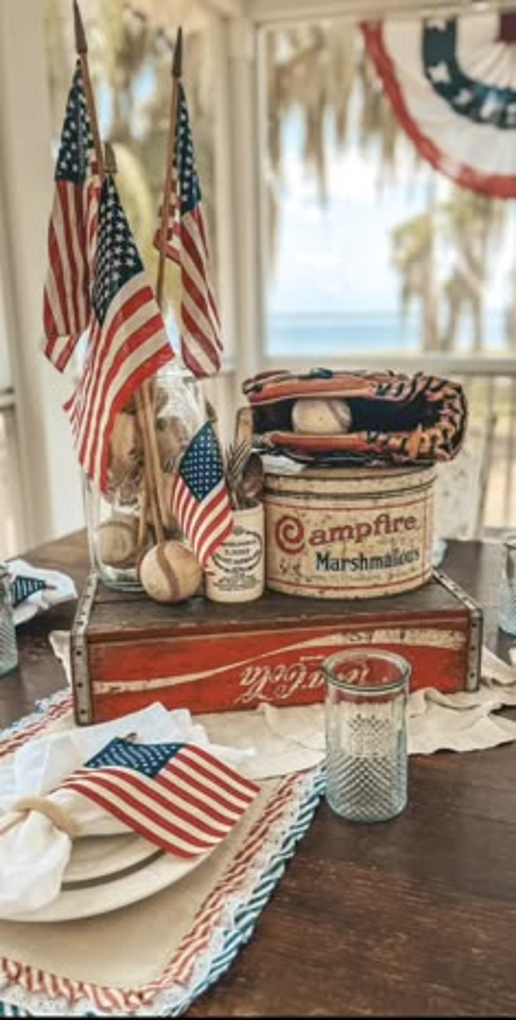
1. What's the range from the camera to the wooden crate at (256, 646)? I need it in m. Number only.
1.30
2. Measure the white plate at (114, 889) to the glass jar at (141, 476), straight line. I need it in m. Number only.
0.51
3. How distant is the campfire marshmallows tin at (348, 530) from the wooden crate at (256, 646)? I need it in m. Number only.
0.17
